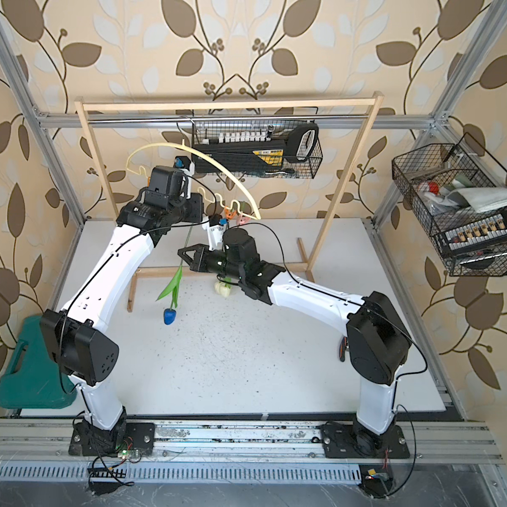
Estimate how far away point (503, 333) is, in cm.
73.9
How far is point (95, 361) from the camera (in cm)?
46.6
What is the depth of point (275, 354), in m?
0.895
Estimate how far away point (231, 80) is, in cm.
85.8
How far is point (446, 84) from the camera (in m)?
0.865
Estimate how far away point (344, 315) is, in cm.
51.1
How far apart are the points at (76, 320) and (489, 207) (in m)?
0.803
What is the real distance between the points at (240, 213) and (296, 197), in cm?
53.0
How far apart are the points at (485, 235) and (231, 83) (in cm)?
71.5
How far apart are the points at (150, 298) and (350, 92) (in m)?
0.857
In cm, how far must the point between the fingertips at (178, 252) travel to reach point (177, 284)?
8.7
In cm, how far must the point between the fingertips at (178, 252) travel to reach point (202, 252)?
11.3
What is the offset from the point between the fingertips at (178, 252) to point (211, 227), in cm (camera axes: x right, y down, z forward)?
8.6, -6.1, -5.9
